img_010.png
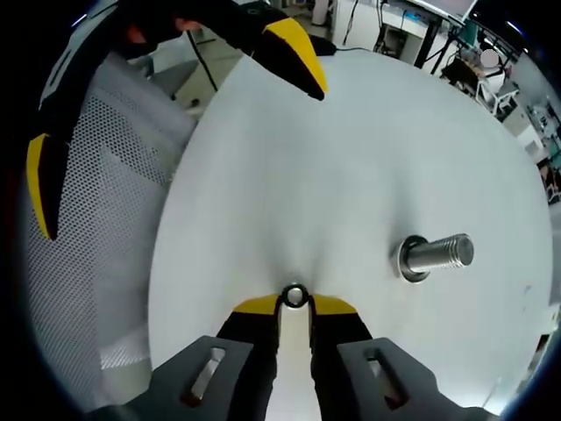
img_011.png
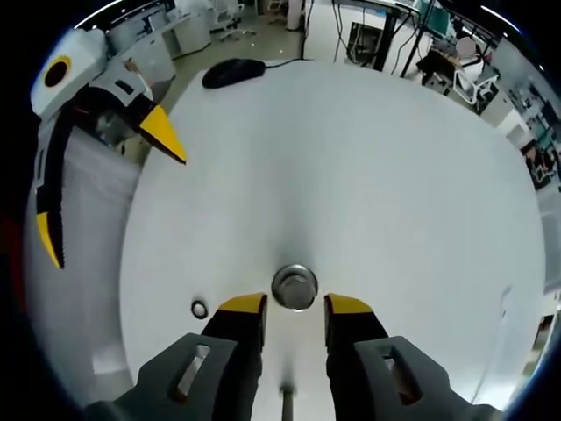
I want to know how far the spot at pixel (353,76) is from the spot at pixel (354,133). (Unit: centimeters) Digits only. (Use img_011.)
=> 16.2
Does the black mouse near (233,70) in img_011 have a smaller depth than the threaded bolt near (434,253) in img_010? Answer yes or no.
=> no
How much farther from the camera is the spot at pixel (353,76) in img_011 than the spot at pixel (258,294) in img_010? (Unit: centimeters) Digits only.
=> 12.8
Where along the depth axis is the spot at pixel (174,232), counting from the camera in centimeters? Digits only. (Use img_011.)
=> 17.1
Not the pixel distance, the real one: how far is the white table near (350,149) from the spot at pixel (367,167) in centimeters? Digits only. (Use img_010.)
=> 2.3
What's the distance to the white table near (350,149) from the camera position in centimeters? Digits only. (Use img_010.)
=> 15.8
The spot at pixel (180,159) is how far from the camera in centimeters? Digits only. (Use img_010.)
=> 16.9
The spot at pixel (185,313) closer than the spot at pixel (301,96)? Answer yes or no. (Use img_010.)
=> yes
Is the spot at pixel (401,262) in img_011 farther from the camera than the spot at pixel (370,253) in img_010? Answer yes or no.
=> yes
